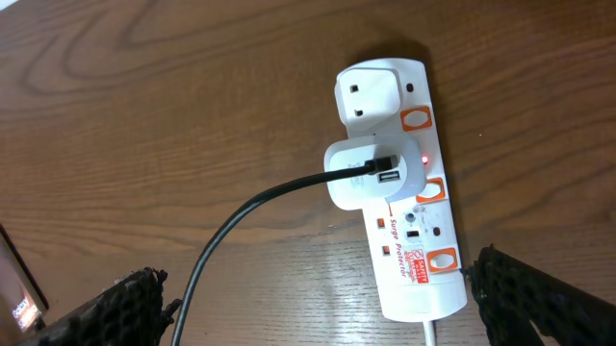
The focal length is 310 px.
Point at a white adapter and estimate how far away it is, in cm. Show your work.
Location: (383, 101)
Edges: (364, 61), (413, 321)
Span in the image = √((413 − 364)² + (321 − 61)²) = 265 px
Actual span ≈ 20.6 cm
Distance = focal length × actual span ÷ span in the image = 310 × 20.6 ÷ 265 = 24.1 cm
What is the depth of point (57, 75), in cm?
40.0
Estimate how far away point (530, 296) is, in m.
0.071
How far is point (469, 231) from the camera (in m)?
0.247
